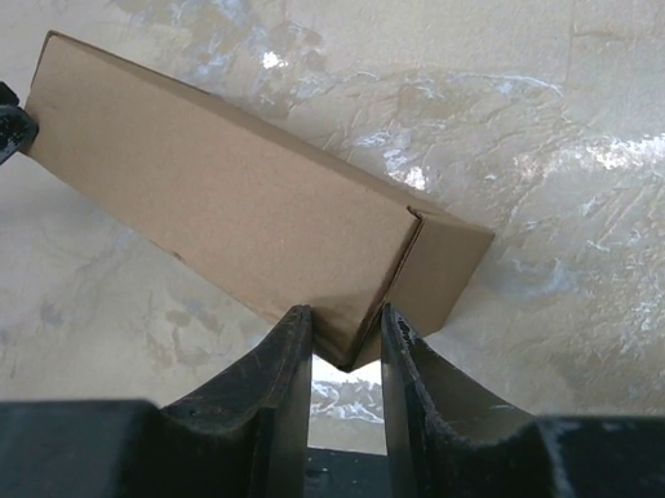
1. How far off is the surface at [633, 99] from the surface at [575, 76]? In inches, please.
Approximately 0.9 inches.
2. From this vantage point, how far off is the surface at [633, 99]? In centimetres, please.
Roughly 19.0 centimetres.
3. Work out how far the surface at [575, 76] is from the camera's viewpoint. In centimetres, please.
It's about 20.0 centimetres away.
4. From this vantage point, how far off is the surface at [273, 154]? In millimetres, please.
The surface at [273, 154] sits about 156 millimetres away.
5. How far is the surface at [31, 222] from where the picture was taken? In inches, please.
I'd estimate 14.4 inches.
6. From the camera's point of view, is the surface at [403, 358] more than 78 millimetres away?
Yes.
